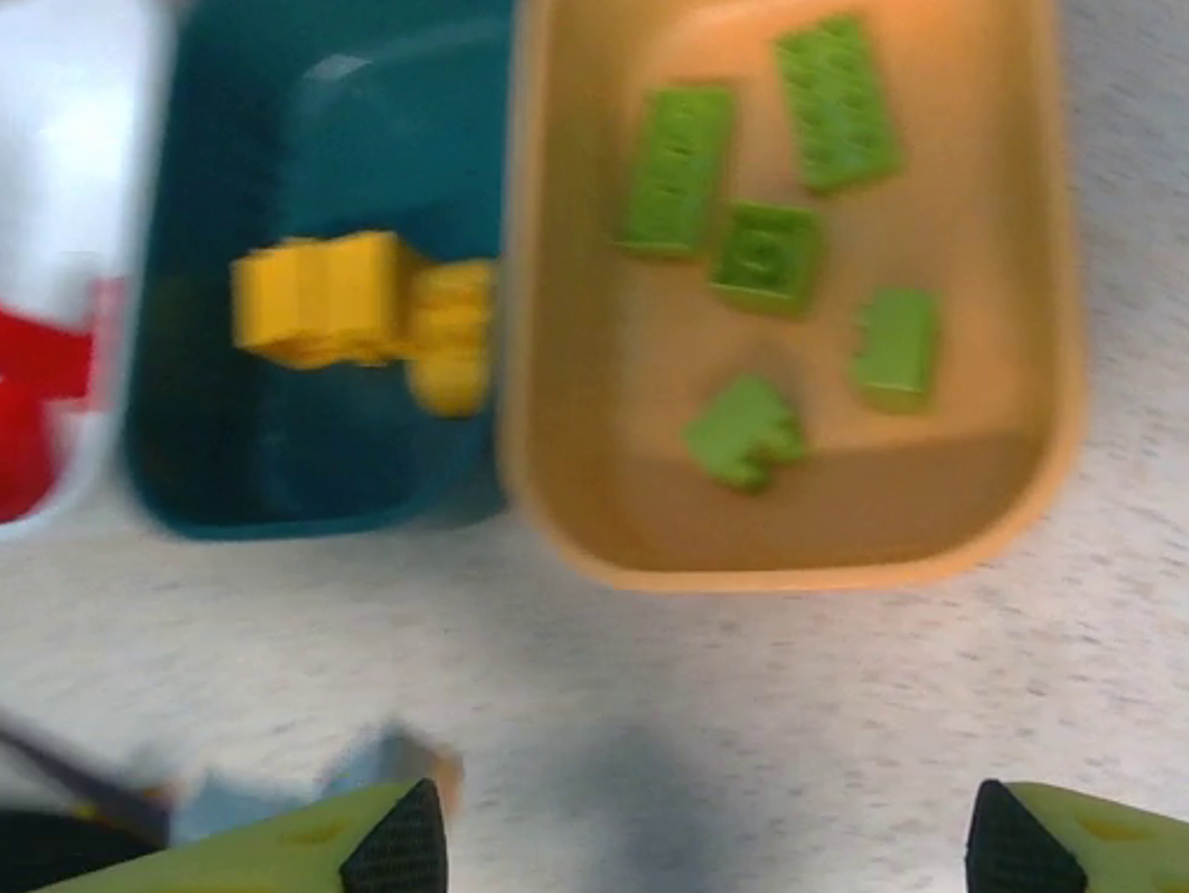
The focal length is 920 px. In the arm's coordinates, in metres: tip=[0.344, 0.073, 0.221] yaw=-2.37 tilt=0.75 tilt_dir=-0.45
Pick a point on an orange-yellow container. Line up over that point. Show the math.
Orange-yellow container: at (1063, 363)
Where the gripper would land: (912, 746)
Offset right in the picture ≈ 0.050 m
Offset up in the picture ≈ 0.096 m
Picture right, in the arm's axes = (cos(yaw), sin(yaw)) = (cos(-2.37), sin(-2.37)) = (-0.717, -0.697)
Picture up, in the arm's axes = (-sin(yaw), cos(yaw)) = (0.697, -0.717)
Move = offset right × picture right + offset up × picture up = 0.050 × (-0.717, -0.697) + 0.096 × (0.697, -0.717) = (0.031, -0.104) m
Goal = tip + move = (0.344, 0.073) + (0.031, -0.104) = (0.375, -0.031) m
Distance to move = √(0.031² + (-0.104)²) = 0.109 m
Already lined up (within 0.02 m)? 0.109 ≥ 0.02, so no
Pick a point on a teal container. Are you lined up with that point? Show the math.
Teal container: at (292, 125)
Where the gripper would land: (912, 746)
Offset right in the picture ≈ -0.255 m
Offset up in the picture ≈ 0.272 m
Picture right, in the arm's axes = (cos(yaw), sin(yaw)) = (cos(-2.37), sin(-2.37)) = (-0.717, -0.697)
Picture up, in the arm's axes = (-sin(yaw), cos(yaw)) = (0.697, -0.717)
Move = offset right × picture right + offset up × picture up = -0.255 × (-0.717, -0.697) + 0.272 × (0.697, -0.717) = (0.372, -0.017) m
Goal = tip + move = (0.344, 0.073) + (0.372, -0.017) = (0.716, 0.056) m
Distance to move = √(0.372² + (-0.017)²) = 0.372 m
Lined up (within 0.02 m)? 0.372 ≥ 0.02, so no
